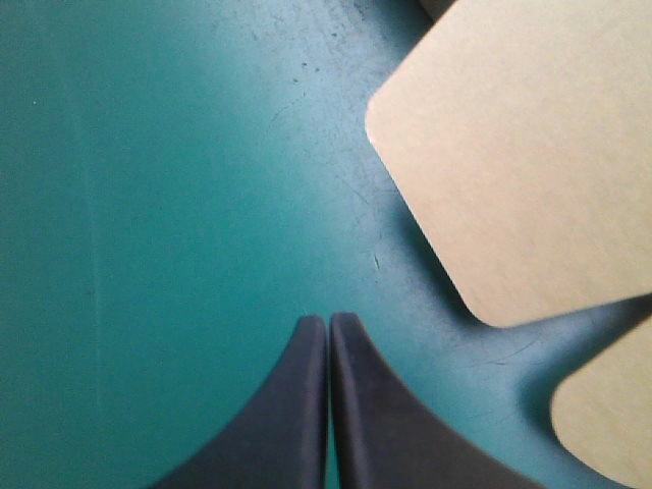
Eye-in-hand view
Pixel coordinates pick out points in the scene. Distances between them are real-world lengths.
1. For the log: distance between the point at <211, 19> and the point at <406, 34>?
about 14.4 cm
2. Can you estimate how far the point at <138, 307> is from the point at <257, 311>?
about 8.0 cm
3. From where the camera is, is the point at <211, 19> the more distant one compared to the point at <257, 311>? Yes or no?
yes
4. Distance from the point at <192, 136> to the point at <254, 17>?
about 9.9 cm
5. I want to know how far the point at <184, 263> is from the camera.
about 32.9 cm
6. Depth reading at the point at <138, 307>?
about 32.7 cm
